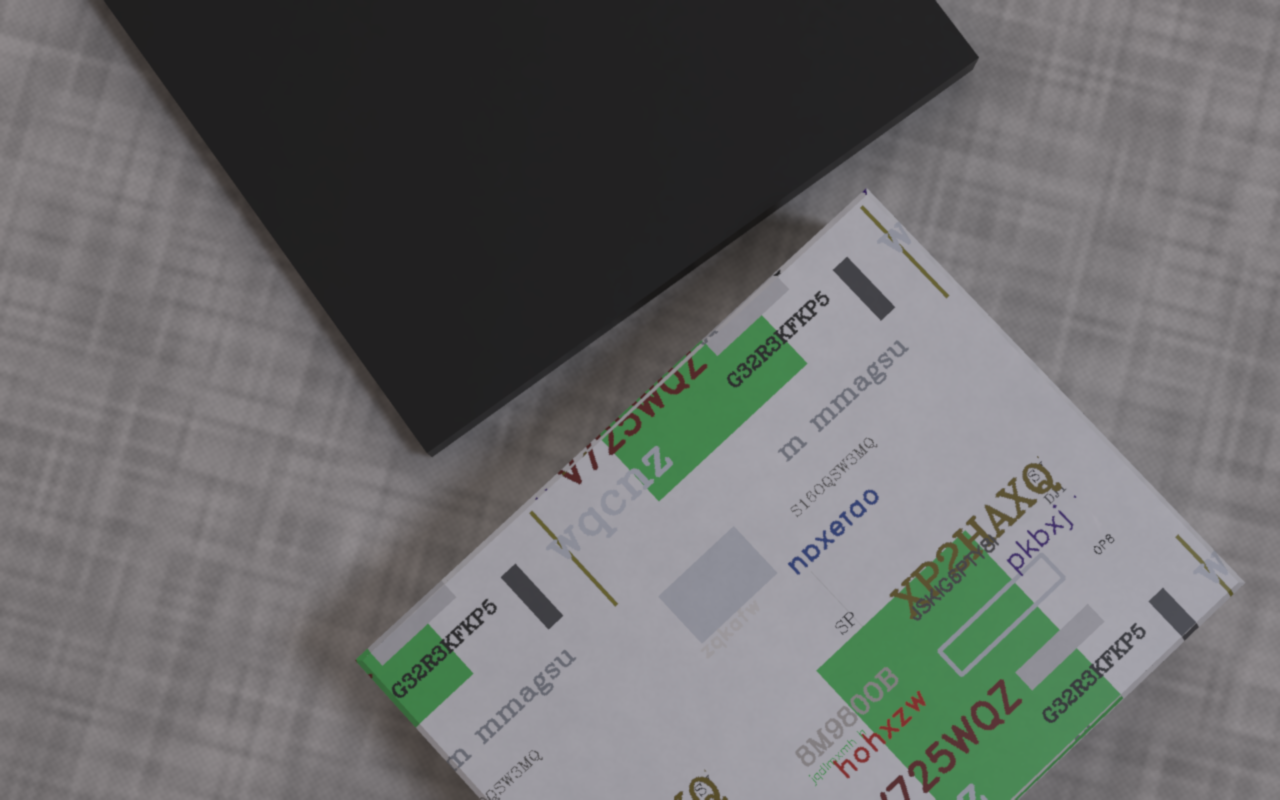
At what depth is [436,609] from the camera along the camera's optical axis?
0.285 meters

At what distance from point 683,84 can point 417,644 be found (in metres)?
0.092

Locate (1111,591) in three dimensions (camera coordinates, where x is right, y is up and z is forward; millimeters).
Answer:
(62, -25, 284)

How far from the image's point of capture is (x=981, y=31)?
0.325 metres

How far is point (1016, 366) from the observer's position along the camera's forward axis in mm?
288

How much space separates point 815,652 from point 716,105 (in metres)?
0.084

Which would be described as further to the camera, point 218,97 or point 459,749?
point 218,97

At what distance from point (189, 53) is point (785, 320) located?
0.325 feet

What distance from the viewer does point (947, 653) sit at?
0.284 metres

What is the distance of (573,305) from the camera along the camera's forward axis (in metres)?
0.314

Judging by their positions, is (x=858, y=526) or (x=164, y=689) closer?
(x=858, y=526)

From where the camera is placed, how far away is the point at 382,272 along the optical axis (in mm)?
315

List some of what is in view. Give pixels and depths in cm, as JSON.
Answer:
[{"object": "box", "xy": [812, 566], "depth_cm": 28.5}]

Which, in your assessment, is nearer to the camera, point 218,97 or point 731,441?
point 731,441

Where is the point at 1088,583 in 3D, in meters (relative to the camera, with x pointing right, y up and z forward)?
(0.059, -0.024, 0.285)

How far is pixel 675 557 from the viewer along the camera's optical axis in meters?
0.286

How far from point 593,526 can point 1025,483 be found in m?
0.057

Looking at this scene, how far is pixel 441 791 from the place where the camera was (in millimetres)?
313
